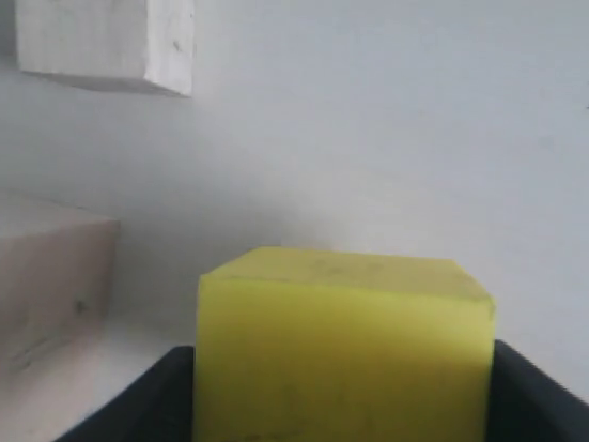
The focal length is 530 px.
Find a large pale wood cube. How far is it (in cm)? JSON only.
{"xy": [105, 45], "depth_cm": 15.0}
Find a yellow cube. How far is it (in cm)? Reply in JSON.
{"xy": [345, 363], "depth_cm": 9.7}
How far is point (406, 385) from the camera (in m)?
0.097
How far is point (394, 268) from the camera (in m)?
0.127
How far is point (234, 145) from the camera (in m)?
0.191
